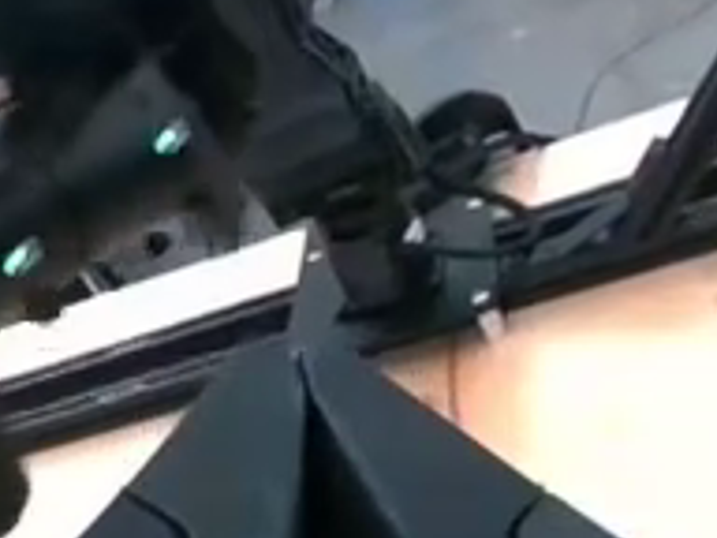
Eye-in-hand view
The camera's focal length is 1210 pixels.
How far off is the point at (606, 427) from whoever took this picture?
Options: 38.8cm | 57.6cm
57.6cm
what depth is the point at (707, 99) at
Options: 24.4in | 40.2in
24.4in
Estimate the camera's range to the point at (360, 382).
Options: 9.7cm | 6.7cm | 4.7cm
9.7cm
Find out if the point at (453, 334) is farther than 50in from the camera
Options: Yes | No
No
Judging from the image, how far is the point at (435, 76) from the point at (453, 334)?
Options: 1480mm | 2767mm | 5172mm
2767mm
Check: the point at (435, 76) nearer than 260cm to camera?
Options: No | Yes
No
